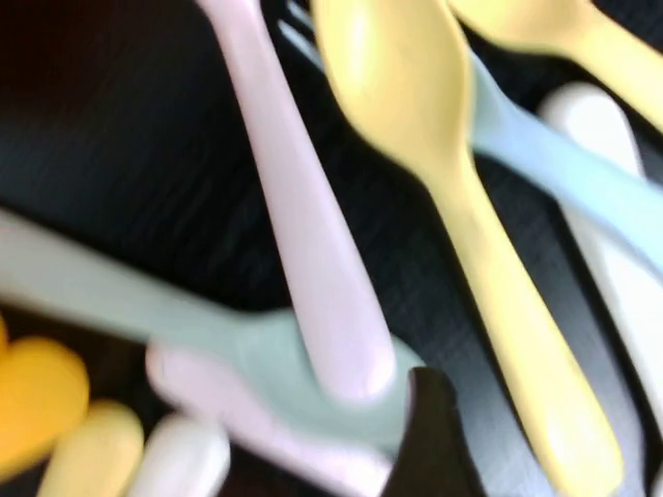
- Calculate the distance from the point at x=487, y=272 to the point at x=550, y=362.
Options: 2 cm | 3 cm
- 3 cm
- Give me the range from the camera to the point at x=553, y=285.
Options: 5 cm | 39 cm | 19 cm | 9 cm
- 19 cm
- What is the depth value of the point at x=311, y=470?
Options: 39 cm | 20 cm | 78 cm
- 20 cm
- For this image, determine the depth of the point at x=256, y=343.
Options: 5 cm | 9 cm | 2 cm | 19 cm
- 19 cm
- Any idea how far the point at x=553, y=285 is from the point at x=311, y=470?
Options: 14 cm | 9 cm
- 9 cm
